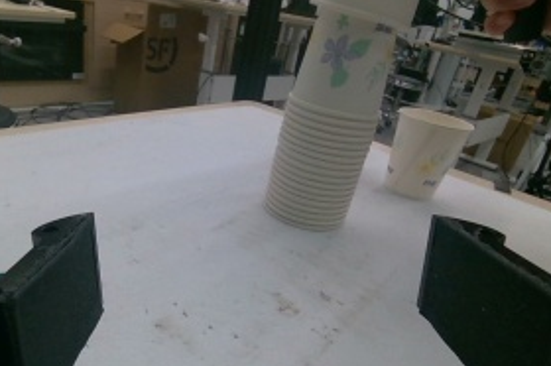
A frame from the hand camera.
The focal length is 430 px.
How wide is the cup near x=431, y=132, so I know how far to open the claw, in m?
0.06
what depth is the cup near x=431, y=132 at
Give it in m.
0.41
